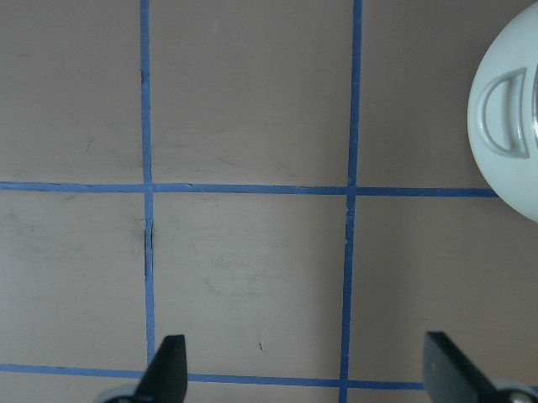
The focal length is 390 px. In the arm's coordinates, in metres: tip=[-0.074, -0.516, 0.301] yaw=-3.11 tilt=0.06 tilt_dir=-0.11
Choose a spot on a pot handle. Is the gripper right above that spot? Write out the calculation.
Pot handle: pixel (504, 122)
Where the gripper would land: (297, 227)
Gap right in the image ≈ 0.171 m
Gap up in the image ≈ 0.108 m
Image right, in the arm's axes = (cos(yaw), sin(yaw)) = (cos(-3.11), sin(-3.11)) = (-1.000, -0.032)
Image up, in the arm's axes = (-sin(yaw), cos(yaw)) = (0.032, -1.000)
Move = gap right × image right + gap up × image up = 0.171 × (-1.000, -0.032) + 0.108 × (0.032, -1.000) = (-0.168, -0.113) m
New position = tip + move = (-0.074, -0.516) + (-0.168, -0.113) = (-0.242, -0.629) m
Distance to move = √((-0.168)² + (-0.113)²) = 0.202 m
Lined up (within 0.02 m)? 0.202 ≥ 0.02, so no
